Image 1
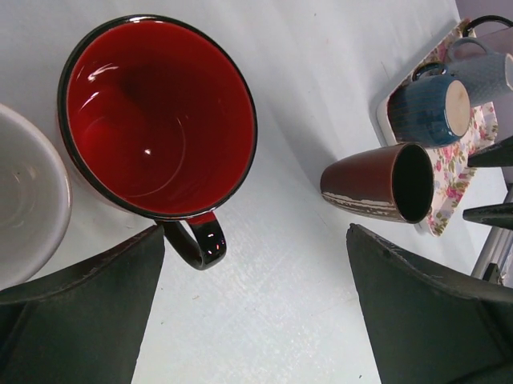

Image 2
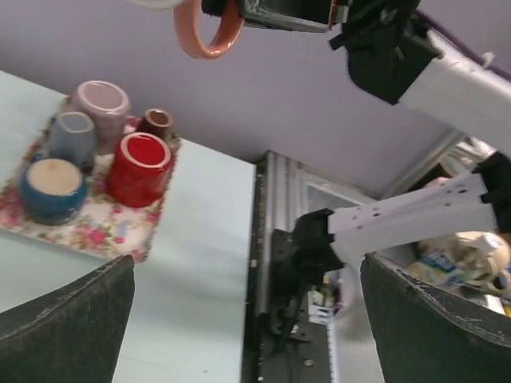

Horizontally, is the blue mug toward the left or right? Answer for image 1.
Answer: Right.
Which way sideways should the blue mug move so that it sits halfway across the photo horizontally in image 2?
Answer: Right.
